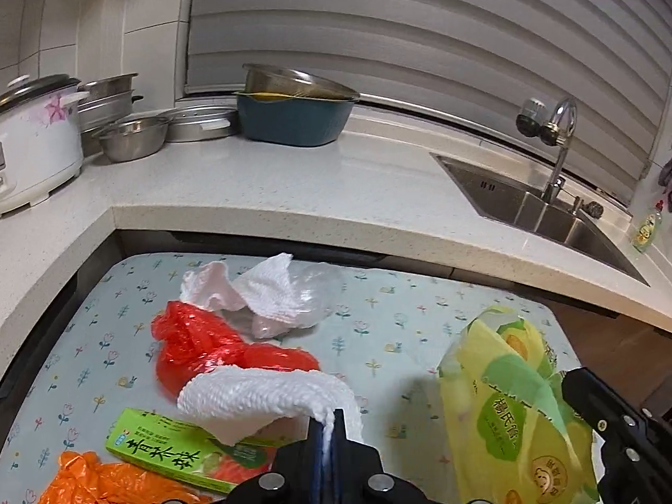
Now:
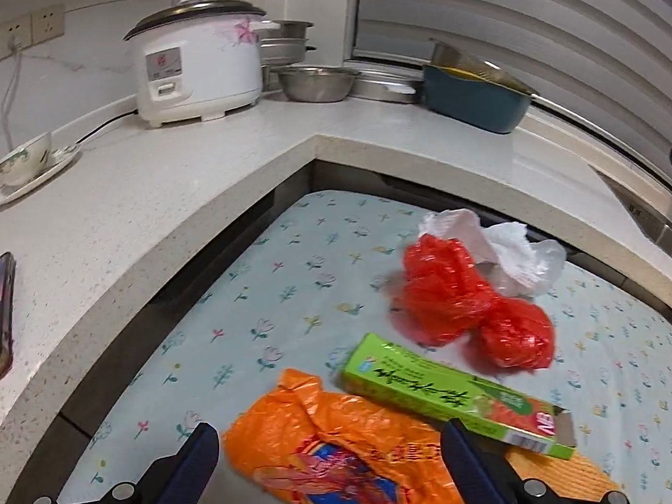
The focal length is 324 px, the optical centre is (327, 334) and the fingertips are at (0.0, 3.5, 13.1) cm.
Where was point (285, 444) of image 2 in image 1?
out of view
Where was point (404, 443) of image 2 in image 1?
[153, 501]
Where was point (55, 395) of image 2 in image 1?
out of view
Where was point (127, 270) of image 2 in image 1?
out of view
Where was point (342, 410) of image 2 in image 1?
[113, 477]
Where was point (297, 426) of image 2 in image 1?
[81, 495]
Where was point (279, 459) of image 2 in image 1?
out of view
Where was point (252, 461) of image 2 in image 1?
out of view
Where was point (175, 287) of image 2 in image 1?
[5, 388]
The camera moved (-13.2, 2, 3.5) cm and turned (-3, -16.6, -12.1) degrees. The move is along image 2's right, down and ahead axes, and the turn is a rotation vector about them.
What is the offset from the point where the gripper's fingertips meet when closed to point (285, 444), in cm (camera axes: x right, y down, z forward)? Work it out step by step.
Same point in image 1: out of view, so can't triangulate
Estimated depth ≈ 18.2 cm
Right of the camera ≈ -2.5 cm
Down from the camera ≈ 6.5 cm
From the fingertips = (right, down, depth) − fingertips = (-2.5, 6.5, 18.2) − (0.0, 3.5, 13.1) = (-2.5, 3.0, 5.1) cm
Between the fingers? no
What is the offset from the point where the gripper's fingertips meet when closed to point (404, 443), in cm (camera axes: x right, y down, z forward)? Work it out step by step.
Same point in image 1: (153, 501)
Lens distortion: too large to triangulate
Estimated depth ≈ 18.3 cm
Right of the camera ≈ 4.6 cm
Down from the camera ≈ 6.6 cm
From the fingertips = (right, down, depth) − fingertips = (4.6, 6.6, 18.3) − (0.0, 3.5, 13.1) = (4.6, 3.1, 5.2) cm
Between the fingers? no
